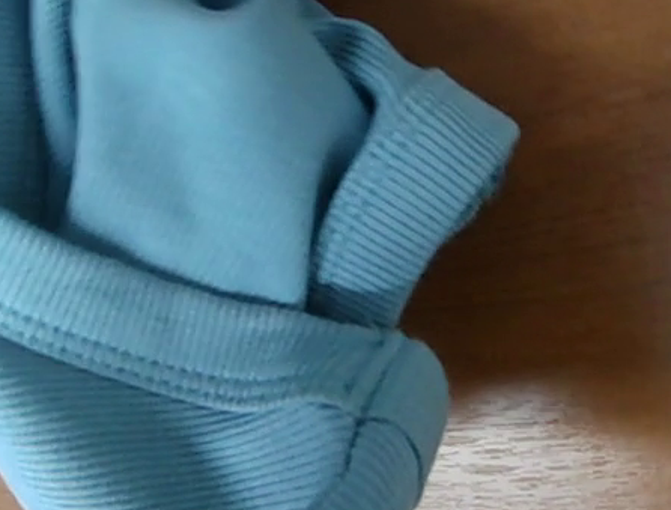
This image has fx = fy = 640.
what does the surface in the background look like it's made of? Wood or wood-look laminate
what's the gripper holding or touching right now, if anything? No gripper is visible in the photo, so I can't tell if it's holding or touching anything.
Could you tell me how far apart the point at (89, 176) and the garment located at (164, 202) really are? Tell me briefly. I'd say 1.3cm.
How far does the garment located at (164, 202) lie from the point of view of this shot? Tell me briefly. Roughly 9.2cm.
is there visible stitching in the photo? Yes, there are stitched seams along the ribbed bands.
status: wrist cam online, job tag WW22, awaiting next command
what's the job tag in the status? WW22
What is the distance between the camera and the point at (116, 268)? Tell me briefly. 8.8cm, roughly.
